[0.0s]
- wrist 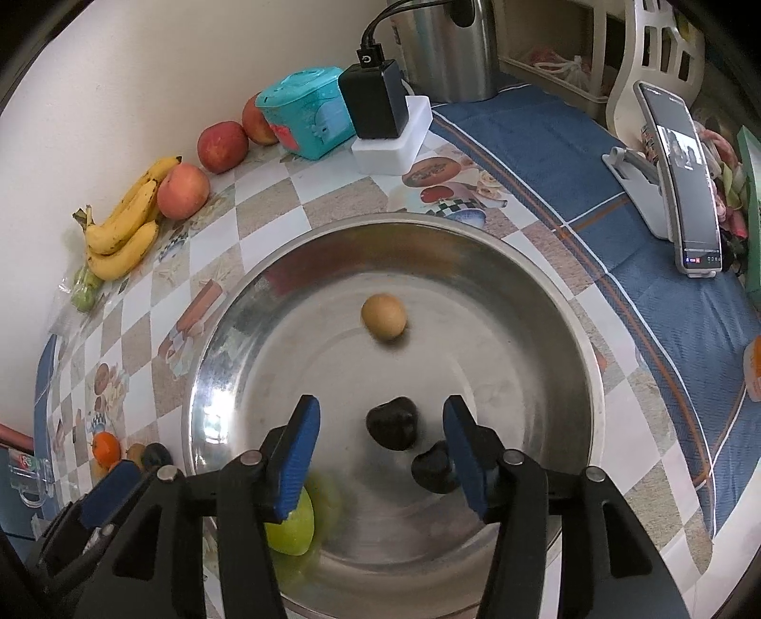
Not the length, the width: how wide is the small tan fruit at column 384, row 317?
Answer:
2.9 cm
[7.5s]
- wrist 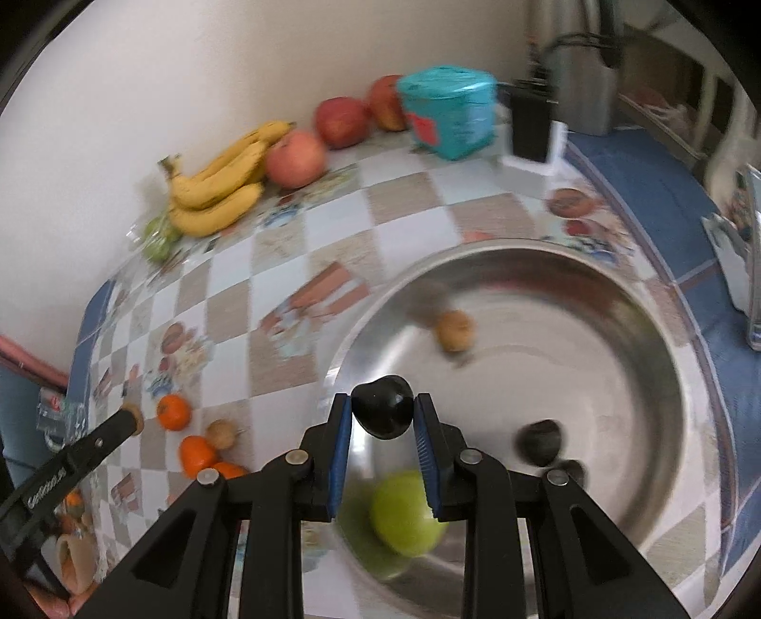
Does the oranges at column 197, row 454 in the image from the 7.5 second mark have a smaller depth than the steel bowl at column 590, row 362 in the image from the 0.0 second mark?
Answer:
No
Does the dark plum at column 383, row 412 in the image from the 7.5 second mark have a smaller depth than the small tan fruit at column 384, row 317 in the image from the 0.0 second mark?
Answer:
Yes
